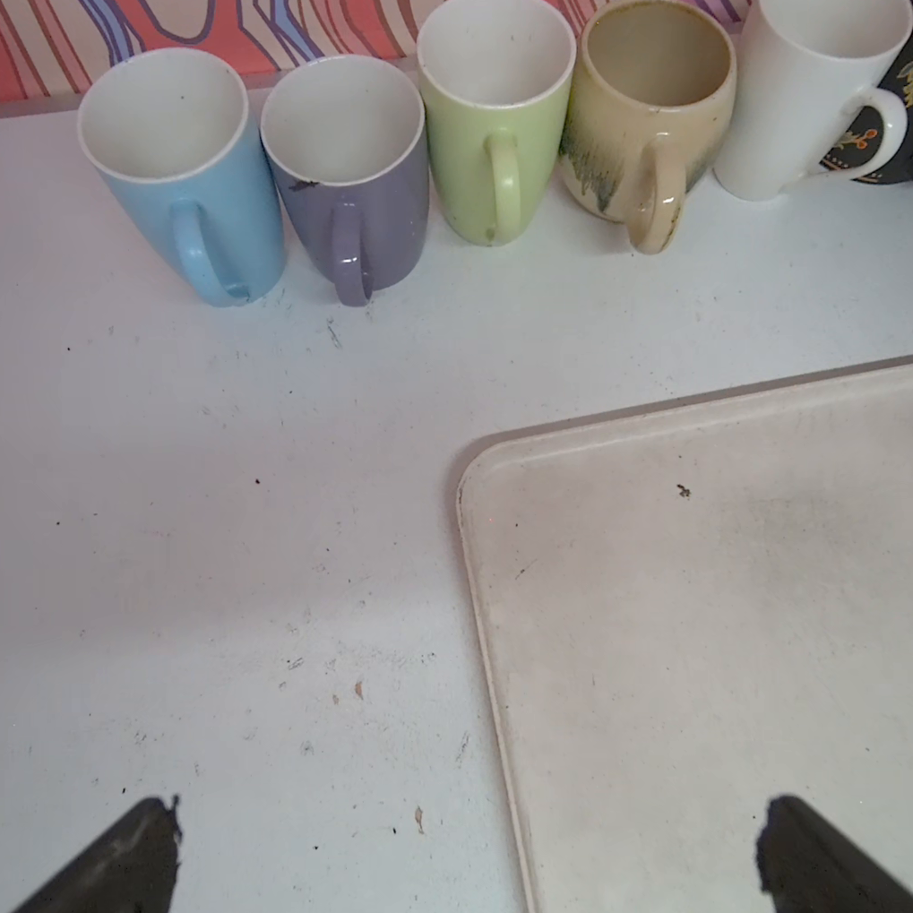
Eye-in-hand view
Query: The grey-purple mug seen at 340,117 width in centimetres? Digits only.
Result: 7.8
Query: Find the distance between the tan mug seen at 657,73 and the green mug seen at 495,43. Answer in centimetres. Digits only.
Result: 10.3
